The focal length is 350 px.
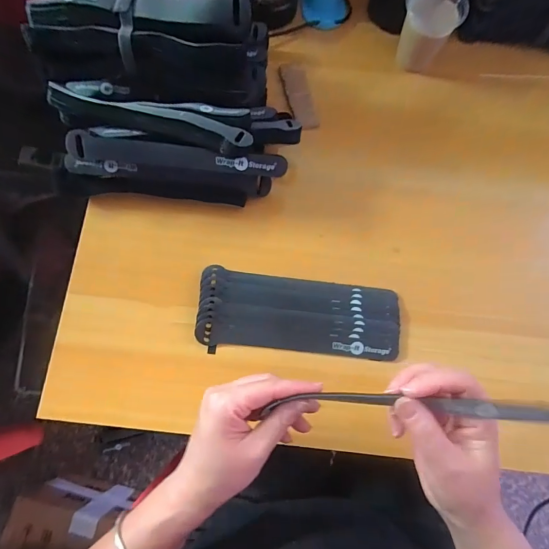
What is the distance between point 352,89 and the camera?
1.579 feet

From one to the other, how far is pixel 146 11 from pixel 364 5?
31.6 centimetres

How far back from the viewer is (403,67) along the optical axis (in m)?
0.46

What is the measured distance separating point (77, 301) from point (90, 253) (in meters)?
0.05

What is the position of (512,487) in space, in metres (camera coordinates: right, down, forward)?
(0.550, 0.493, 0.782)

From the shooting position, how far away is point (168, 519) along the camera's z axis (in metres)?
0.24

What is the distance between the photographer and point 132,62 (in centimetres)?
35.9

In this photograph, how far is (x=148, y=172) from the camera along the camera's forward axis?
0.38 metres

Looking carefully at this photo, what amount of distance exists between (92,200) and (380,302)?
331 millimetres

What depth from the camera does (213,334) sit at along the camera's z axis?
34.9 cm

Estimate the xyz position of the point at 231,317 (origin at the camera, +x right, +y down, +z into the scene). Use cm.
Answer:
(-4.6, 4.7, 38.1)

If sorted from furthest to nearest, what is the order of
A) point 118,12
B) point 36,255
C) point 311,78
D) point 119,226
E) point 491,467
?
point 36,255
point 311,78
point 119,226
point 118,12
point 491,467

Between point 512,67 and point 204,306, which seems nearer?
point 204,306

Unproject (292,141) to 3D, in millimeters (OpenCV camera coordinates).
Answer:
(20, -143, 394)

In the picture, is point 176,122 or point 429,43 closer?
point 176,122

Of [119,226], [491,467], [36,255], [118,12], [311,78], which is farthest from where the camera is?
[36,255]

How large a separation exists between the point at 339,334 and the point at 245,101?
0.864 ft

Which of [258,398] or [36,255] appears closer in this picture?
[258,398]

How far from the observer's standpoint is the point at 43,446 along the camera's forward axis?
0.77 meters

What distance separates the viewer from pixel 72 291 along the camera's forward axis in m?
0.37

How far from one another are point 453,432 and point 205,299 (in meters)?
0.24

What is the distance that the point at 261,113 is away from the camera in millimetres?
390

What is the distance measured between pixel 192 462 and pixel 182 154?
281mm
